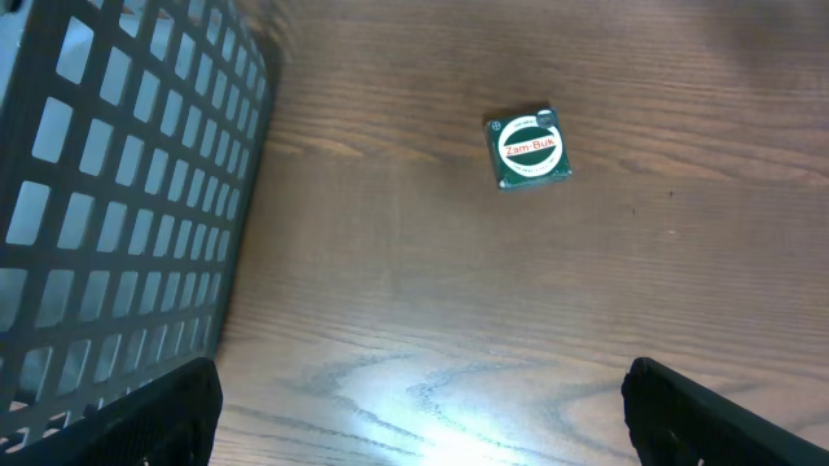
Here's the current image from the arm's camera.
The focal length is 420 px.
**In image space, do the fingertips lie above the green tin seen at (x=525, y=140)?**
No.

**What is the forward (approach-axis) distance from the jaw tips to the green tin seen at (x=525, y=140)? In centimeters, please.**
30.3 centimeters forward.

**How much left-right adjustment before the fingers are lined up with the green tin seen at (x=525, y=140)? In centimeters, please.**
Approximately 9.5 centimeters right.

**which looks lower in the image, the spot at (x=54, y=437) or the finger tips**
The spot at (x=54, y=437) is lower in the image.

